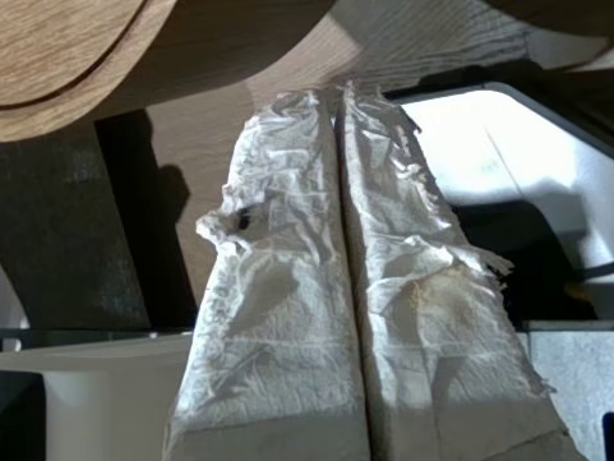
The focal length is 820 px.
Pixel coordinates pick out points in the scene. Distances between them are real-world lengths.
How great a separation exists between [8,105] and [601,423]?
37.4 centimetres

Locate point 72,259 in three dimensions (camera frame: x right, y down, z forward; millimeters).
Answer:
(-312, 37, 1061)

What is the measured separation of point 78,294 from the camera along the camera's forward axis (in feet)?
3.49

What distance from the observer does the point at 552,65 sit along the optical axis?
90.0 cm

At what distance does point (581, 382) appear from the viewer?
476mm

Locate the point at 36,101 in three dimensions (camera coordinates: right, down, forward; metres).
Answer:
(-0.146, -0.069, 0.426)

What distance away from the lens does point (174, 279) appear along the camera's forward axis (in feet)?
4.14

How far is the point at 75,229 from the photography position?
1.07m

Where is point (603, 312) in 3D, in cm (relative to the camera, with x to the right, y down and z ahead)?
(23.2, 6.3, 66.9)

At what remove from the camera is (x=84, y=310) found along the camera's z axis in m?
1.07

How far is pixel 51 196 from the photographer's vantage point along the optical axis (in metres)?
1.04

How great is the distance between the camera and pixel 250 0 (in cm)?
39.7

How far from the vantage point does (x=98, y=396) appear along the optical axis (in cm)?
37.2
